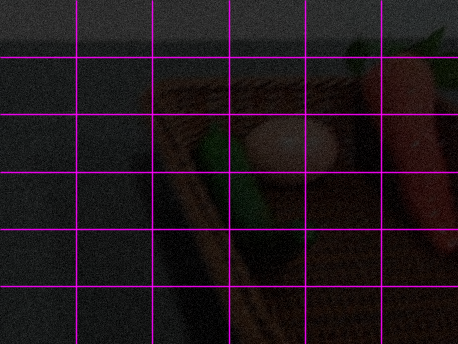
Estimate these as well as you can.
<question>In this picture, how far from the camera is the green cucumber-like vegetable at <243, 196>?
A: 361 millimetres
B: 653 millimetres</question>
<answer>A</answer>
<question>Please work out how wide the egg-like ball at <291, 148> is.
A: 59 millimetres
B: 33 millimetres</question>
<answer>A</answer>
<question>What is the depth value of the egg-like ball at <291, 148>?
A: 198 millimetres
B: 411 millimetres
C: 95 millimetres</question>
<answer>B</answer>
